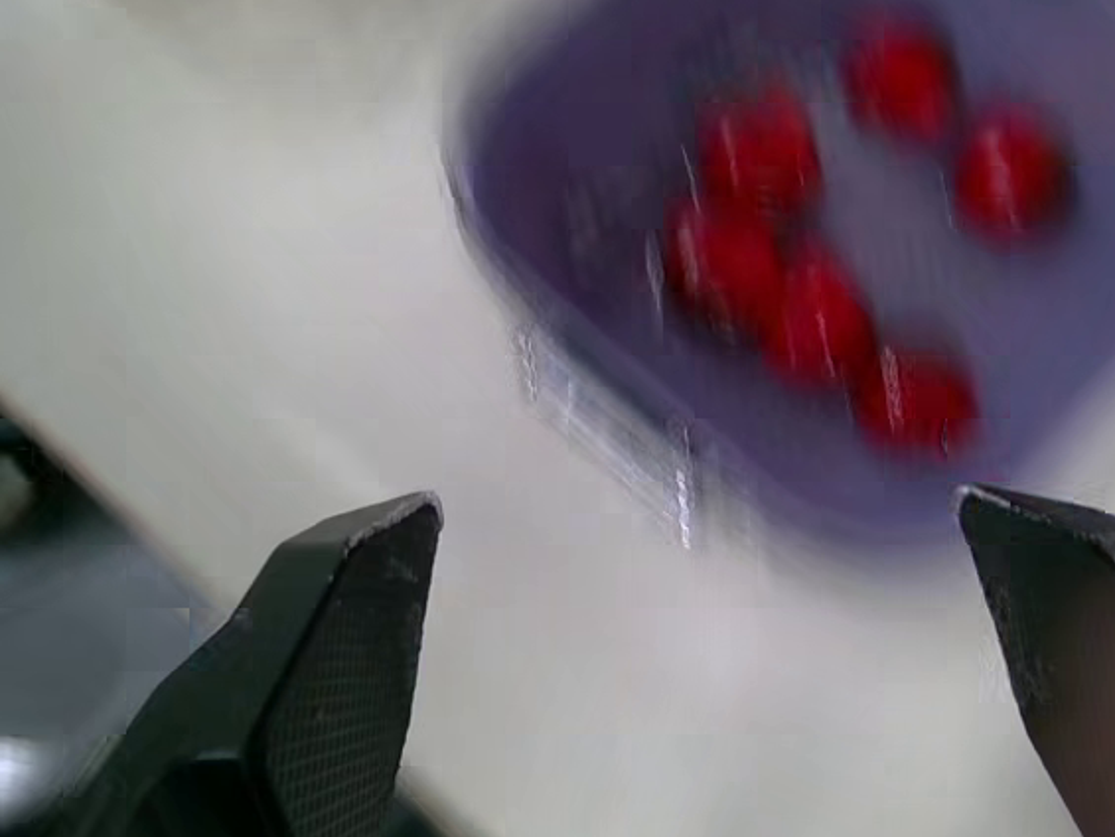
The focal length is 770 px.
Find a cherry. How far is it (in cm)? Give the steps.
Location: (900, 79)
Opposite edges: (843, 78), (958, 78)
Span in the image = 958 - 843 = 115 px
Real span ≈ 3.0 cm
Depth = focal length × real span / span in the image = 770 × 3.0 / 115 = 20.1 cm
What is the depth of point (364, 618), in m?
0.07
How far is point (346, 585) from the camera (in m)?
0.07
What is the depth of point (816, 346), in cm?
20.6
